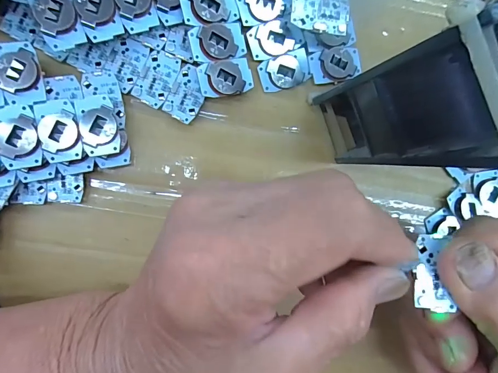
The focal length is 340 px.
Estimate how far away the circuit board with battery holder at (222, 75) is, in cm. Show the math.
Edges: (199, 82), (251, 73)
Real span: about 2.8 cm
Span in the image = sqrt((251 - 199)^2 + (82 - 73)^2) = 53 px
Distance = focal length * real span / span in the image = 340 * 2.8 / 53 = 18.0 cm
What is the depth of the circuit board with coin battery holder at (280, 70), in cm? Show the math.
Edges: (259, 80), (308, 63)
Real span: about 2.9 cm
Span in the image = sqrt((308 - 259)^2 + (80 - 63)^2) = 52 px
Distance = focal length * real span / span in the image = 340 * 2.9 / 52 = 19.0 cm
